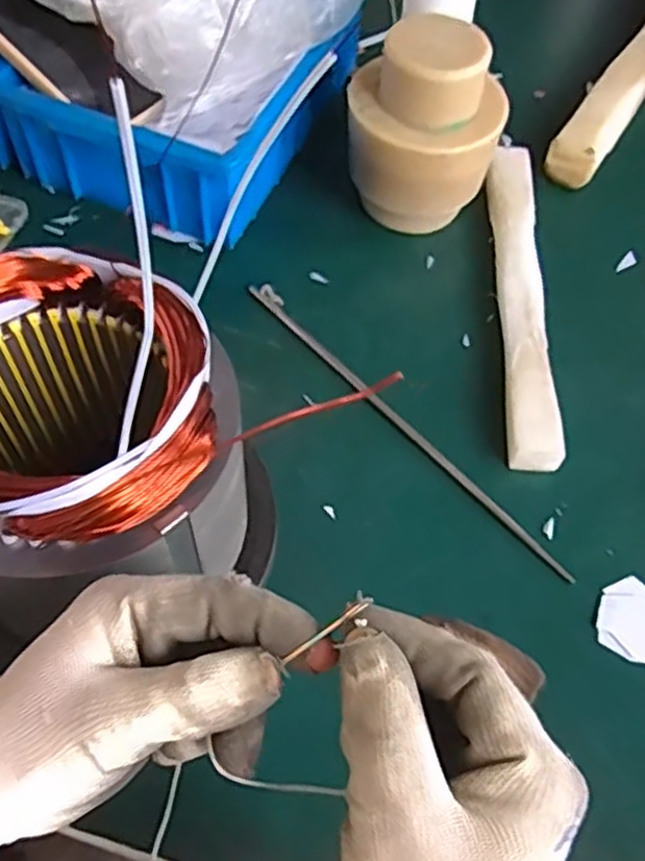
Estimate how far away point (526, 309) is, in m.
0.552
